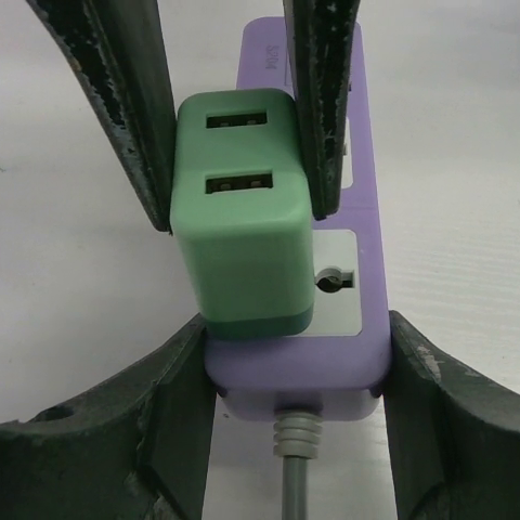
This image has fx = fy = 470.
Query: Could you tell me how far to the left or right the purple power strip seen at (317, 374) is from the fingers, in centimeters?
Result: 0.4 to the right
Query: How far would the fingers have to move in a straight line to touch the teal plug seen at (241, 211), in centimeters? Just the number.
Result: 7.3
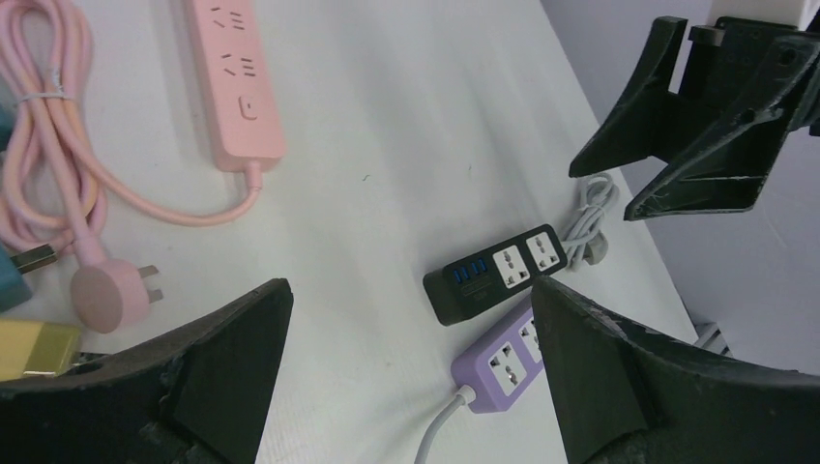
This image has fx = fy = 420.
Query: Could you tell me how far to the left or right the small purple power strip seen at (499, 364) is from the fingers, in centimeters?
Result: 7.0 to the right
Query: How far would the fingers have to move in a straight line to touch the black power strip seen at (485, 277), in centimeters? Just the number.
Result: 22.4
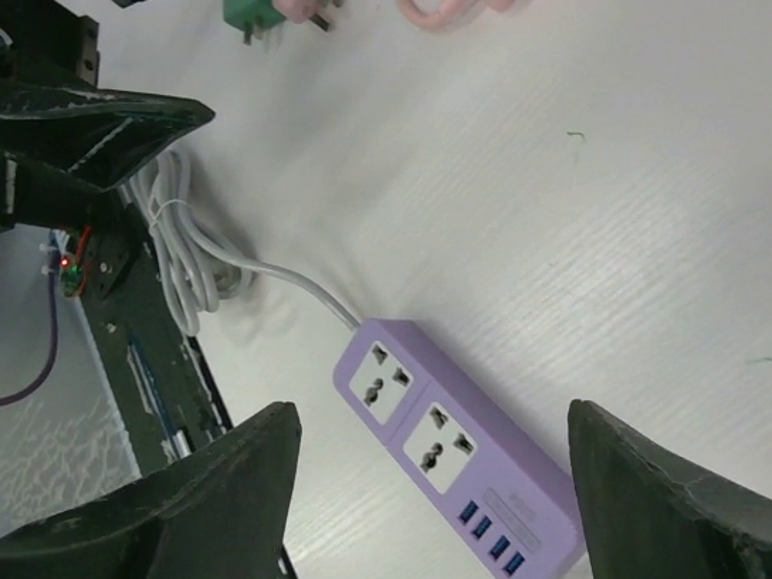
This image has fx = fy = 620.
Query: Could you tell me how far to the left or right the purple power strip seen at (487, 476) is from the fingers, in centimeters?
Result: 2.5 to the right
